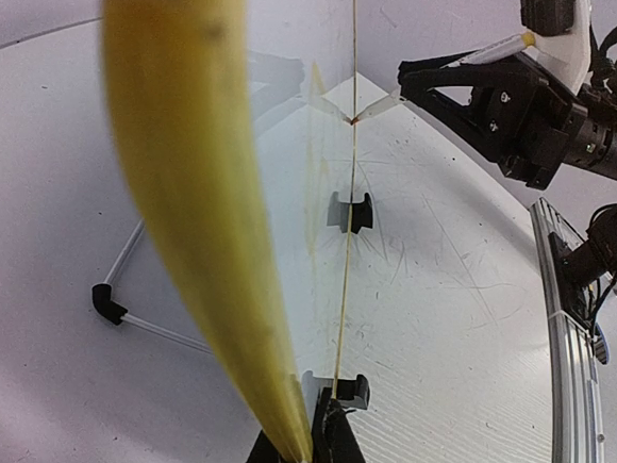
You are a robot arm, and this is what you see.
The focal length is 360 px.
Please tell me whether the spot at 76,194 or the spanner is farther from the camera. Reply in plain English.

I'd need a view that shows the spanner, and this one doesn't.

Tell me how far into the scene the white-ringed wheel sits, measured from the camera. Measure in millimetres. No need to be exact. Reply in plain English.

There isn't a white-ringed wheel in this view.

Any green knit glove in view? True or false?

false

